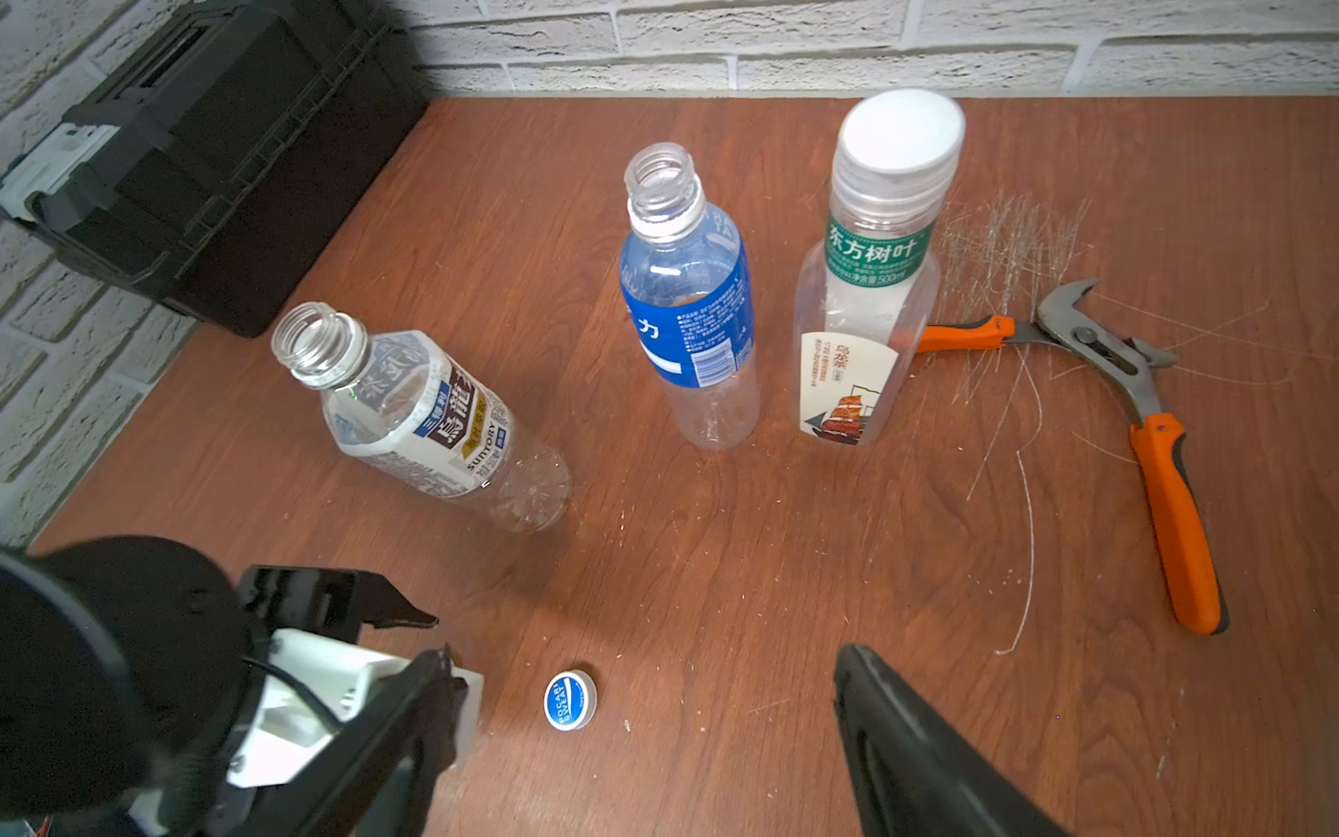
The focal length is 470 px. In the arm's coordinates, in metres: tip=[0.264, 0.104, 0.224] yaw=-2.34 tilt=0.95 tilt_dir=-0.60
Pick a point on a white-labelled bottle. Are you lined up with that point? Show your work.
White-labelled bottle: at (422, 422)
Where the gripper would land if lowered straight down: (729, 672)
Gap right in the image ~ -0.119 m
Gap up in the image ~ 0.093 m
Image right, in the arm's axes = (cos(yaw), sin(yaw)) = (cos(-2.34), sin(-2.34)) = (-0.696, -0.718)
Image up, in the arm's axes = (-sin(yaw), cos(yaw)) = (0.718, -0.696)
Move = gap right * image right + gap up * image up = -0.119 * (-0.696, -0.718) + 0.093 * (0.718, -0.696) = (0.150, 0.021) m
New position = tip + move = (0.264, 0.104) + (0.150, 0.021) = (0.414, 0.125) m
Distance to move = sqrt(0.150**2 + 0.021**2) = 0.151 m
Lined up (within 0.02 m)? 0.151 >= 0.02, so no
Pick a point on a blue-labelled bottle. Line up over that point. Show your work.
Blue-labelled bottle: at (689, 304)
Where the gripper would land if lowered straight down: (729, 672)
Gap right in the image ~ 0.004 m
Gap up in the image ~ 0.132 m
Image right, in the arm's axes = (cos(yaw), sin(yaw)) = (cos(-2.34), sin(-2.34)) = (-0.696, -0.718)
Image up, in the arm's axes = (-sin(yaw), cos(yaw)) = (0.718, -0.696)
Move = gap right * image right + gap up * image up = 0.004 * (-0.696, -0.718) + 0.132 * (0.718, -0.696) = (0.092, -0.095) m
New position = tip + move = (0.264, 0.104) + (0.092, -0.095) = (0.356, 0.009) m
Distance to move = sqrt(0.092**2 + (-0.095)**2) = 0.132 m
Lined up already (within 0.02 m)? 0.132 >= 0.02, so no
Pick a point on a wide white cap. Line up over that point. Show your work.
Wide white cap: at (902, 133)
Where the gripper would land if lowered straight down: (729, 672)
Gap right in the image ~ 0.085 m
Gap up in the image ~ 0.154 m
Image right, in the arm's axes = (cos(yaw), sin(yaw)) = (cos(-2.34), sin(-2.34)) = (-0.696, -0.718)
Image up, in the arm's axes = (-sin(yaw), cos(yaw)) = (0.718, -0.696)
Move = gap right * image right + gap up * image up = 0.085 * (-0.696, -0.718) + 0.154 * (0.718, -0.696) = (0.051, -0.168) m
New position = tip + move = (0.264, 0.104) + (0.051, -0.168) = (0.315, -0.064) m
Distance to move = sqrt(0.051**2 + (-0.168)**2) = 0.176 m
Lined up already (within 0.02 m)? 0.176 >= 0.02, so no
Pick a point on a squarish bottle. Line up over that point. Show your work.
Squarish bottle: at (863, 311)
Where the gripper would land if lowered straight down: (729, 672)
Gap right in the image ~ 0.078 m
Gap up in the image ~ 0.132 m
Image right, in the arm's axes = (cos(yaw), sin(yaw)) = (cos(-2.34), sin(-2.34)) = (-0.696, -0.718)
Image up, in the arm's axes = (-sin(yaw), cos(yaw)) = (0.718, -0.696)
Move = gap right * image right + gap up * image up = 0.078 * (-0.696, -0.718) + 0.132 * (0.718, -0.696) = (0.040, -0.148) m
New position = tip + move = (0.264, 0.104) + (0.040, -0.148) = (0.304, -0.044) m
Distance to move = sqrt(0.040**2 + (-0.148)**2) = 0.153 m
Lined up already (within 0.02 m)? 0.153 >= 0.02, so no
